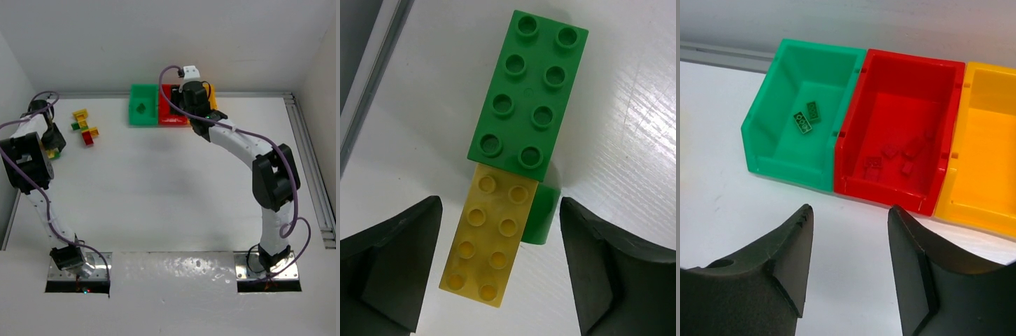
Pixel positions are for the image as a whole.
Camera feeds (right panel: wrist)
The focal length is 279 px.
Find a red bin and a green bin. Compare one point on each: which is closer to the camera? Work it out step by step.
Red bin: pixel (885, 191), depth ≈ 32.1 cm
Green bin: pixel (766, 138), depth ≈ 37.1 cm
Depths: 32.1 < 37.1
Closer to the camera: red bin
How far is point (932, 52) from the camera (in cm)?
42.1
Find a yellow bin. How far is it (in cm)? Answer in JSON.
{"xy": [992, 215], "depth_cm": 29.4}
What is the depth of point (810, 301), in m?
0.327
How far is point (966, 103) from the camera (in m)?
0.304
